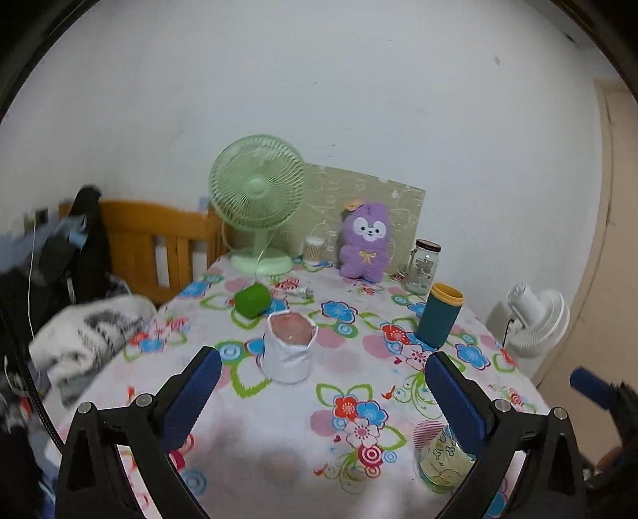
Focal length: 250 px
<question>Work out which of the white paper cup at [290, 346] and the point at [468, 295] is closer to the camera. Return JSON.</question>
<answer>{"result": "white paper cup at [290, 346]"}</answer>
<question>distance from the white paper cup at [290, 346] to the table at [279, 451]? Report lengths in centimetres. Return JSON.</question>
<answer>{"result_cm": 11.8}</answer>
<question>How far apart, point to point, are the point at [468, 295] and the point at [412, 403]? Report lengths in centimetres. Return JSON.</question>
<answer>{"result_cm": 67.3}</answer>
<question>Tell me how far into the scene the table at [279, 451] sits, measured from the camera. Report lengths in centimetres. Return JSON.</question>
<answer>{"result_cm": 19.9}</answer>
<question>Seen from the camera, which is farther off, the point at [387, 78] or the point at [235, 161]? Return JSON.</question>
<answer>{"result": "point at [387, 78]"}</answer>
